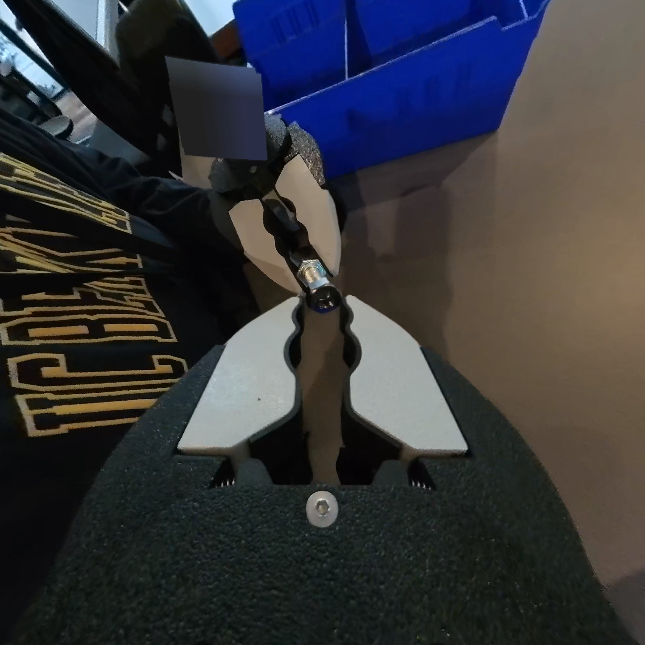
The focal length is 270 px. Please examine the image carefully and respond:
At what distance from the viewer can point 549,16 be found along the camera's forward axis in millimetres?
288

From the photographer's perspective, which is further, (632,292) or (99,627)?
(632,292)

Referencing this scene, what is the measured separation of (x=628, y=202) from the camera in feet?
0.708

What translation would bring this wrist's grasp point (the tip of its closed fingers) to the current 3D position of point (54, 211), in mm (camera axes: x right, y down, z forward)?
(-196, -71, 55)

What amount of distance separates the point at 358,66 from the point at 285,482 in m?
0.465

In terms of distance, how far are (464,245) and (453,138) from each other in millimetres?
119

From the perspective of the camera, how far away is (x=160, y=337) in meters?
0.201

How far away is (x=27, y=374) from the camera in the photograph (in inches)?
5.58

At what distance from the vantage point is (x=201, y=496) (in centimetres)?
5.1

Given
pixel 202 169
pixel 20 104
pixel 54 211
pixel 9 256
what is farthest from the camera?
pixel 20 104

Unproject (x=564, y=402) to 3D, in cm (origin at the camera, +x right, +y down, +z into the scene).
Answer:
(17.4, 5.7, 19.5)

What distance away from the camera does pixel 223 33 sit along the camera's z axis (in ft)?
1.432

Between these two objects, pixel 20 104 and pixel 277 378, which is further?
pixel 20 104

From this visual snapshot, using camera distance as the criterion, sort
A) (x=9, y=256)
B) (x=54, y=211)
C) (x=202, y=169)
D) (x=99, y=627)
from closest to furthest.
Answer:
(x=99, y=627)
(x=9, y=256)
(x=54, y=211)
(x=202, y=169)

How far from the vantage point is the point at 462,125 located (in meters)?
0.261

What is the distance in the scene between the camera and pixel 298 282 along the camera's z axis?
0.170 meters

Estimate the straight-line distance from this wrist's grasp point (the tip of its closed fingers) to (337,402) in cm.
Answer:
14.0

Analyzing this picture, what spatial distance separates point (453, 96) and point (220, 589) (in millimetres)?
328

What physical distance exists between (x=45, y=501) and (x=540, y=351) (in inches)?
12.26

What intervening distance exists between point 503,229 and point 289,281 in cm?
20.5

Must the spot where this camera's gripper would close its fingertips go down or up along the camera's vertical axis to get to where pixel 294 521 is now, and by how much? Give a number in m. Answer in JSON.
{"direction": "down", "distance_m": 0.045}

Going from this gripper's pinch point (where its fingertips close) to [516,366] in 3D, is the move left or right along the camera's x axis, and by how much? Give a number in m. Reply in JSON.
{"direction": "right", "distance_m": 0.152}

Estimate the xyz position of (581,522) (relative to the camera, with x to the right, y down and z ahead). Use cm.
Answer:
(16.7, 12.9, 17.5)

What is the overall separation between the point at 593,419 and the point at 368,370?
0.683ft

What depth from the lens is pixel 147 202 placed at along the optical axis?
11.67 inches

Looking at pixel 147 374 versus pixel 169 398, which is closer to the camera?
pixel 169 398

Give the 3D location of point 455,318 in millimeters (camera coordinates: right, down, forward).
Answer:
(116, -4, 237)
